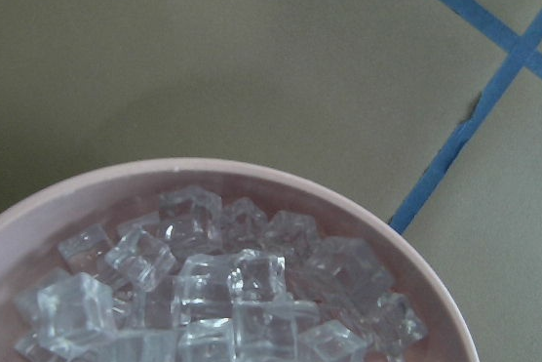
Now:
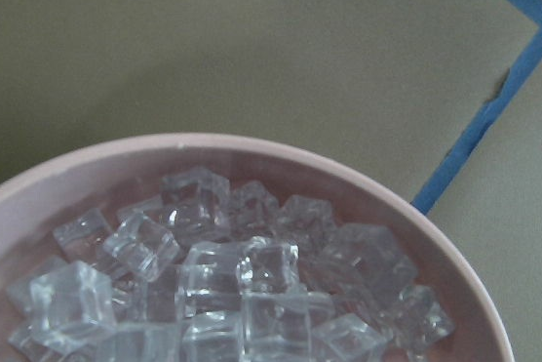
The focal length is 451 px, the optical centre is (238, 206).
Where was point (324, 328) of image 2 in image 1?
[309, 334]
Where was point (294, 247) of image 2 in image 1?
[281, 259]
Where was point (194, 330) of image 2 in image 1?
[189, 336]
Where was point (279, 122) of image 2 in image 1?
[268, 142]
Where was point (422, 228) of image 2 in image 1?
[392, 242]
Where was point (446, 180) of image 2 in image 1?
[425, 195]
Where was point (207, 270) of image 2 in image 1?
[200, 281]
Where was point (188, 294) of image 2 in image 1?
[183, 303]
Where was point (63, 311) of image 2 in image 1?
[68, 319]
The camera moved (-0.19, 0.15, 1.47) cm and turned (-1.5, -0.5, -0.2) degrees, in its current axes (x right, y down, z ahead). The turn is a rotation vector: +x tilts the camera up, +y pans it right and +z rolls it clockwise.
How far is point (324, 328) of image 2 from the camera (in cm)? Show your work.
Match in image 1: (309, 334)
Lens distortion: small
Corrected for the turn = (309, 334) rotated by (1.5, 0.5, 0.2) degrees = (312, 322)
Parallax in x = 312 - 324 = -12 px
Pixels from centre = 312 - 238 = 74 px
Depth = (focal length × move right - pixels from centre × move ahead) / parallax = (451 × (-0.19) - 74 × 1.47) / (-12) = (-85.69 - 108.78) / (-12) = -194.47 / (-12) = 16.2 cm
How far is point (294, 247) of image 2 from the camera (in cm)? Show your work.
Match in image 1: (281, 259)
Lens distortion: small
Corrected for the turn = (281, 259) rotated by (1.5, 0.5, 0.2) degrees = (285, 247)
Parallax in x = 285 - 294 = -9 px, too small to triangulate
Estimated depth ≈ 16.8 cm
